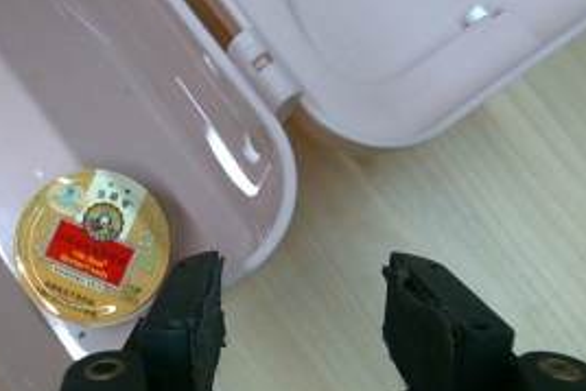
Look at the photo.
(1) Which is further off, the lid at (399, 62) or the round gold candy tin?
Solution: the round gold candy tin
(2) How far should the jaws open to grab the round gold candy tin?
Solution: 7cm
